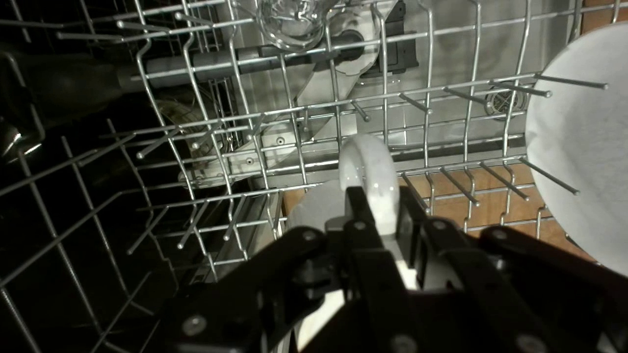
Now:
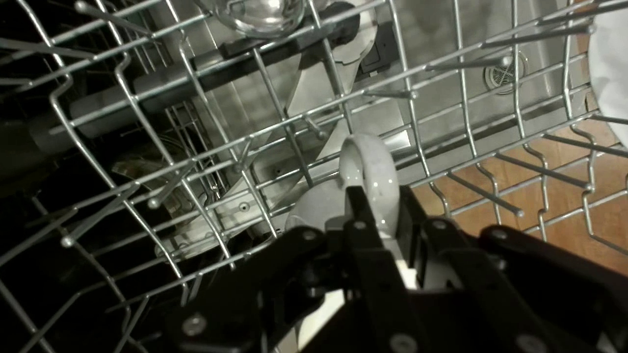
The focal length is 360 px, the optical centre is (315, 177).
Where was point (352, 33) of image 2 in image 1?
[356, 55]
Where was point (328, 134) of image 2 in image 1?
[323, 124]
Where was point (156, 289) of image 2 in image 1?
[175, 203]
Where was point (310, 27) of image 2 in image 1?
[323, 48]
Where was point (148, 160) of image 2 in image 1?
[180, 103]
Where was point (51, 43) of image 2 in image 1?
[142, 14]
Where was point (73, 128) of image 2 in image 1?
[147, 79]
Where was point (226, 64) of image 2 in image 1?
[260, 61]
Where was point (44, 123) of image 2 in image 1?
[128, 71]
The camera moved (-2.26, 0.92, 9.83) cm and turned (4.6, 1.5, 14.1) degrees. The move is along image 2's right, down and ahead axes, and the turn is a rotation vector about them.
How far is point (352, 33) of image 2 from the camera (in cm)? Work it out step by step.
In image 1: (356, 55)
Lens distortion: small
Corrected for the turn = (356, 55) rotated by (-4.6, -1.5, -14.1) degrees = (319, 81)
Shift in y = 81 − 33 = 48 px
Pixels from centre = 81 − 177 = -96 px
Depth = (focal length × move down − pixels from centre × move ahead) ÷ shift = (360 × 0.92 − (-96) × 9.83) ÷ 48 = (331.2 − (-943.68)) ÷ 48 = 1274.88 ÷ 48 = 26.6 cm
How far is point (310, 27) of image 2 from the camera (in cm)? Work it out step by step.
In image 1: (323, 48)
Lens distortion: small
Corrected for the turn = (323, 48) rotated by (-4.6, -1.5, -14.1) degrees = (286, 82)
Shift in y = 82 − 27 = 55 px
Pixels from centre = 82 − 177 = -95 px
Depth = (focal length × move down − pixels from centre × move ahead) ÷ shift = (360 × 0.92 − (-95) × 9.83) ÷ 55 = (331.2 − (-933.85)) ÷ 55 = 1265.05 ÷ 55 = 23.0 cm
